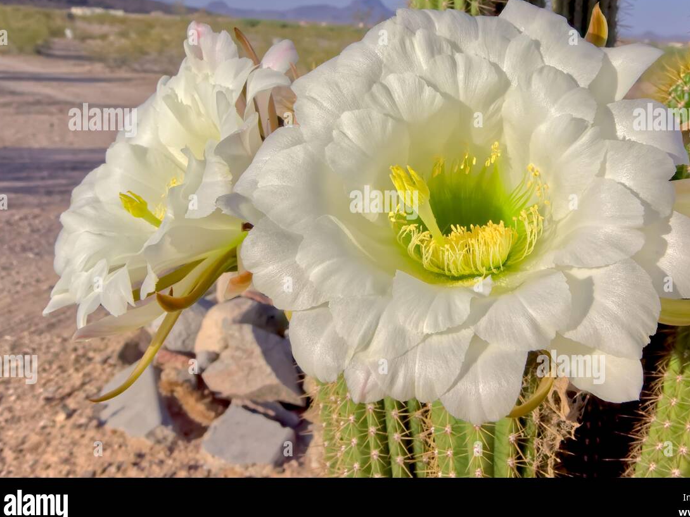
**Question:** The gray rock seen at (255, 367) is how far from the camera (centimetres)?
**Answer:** 80.4 cm

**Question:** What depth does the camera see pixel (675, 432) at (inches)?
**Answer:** 15.8 in

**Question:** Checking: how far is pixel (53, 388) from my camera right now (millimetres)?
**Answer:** 808 mm

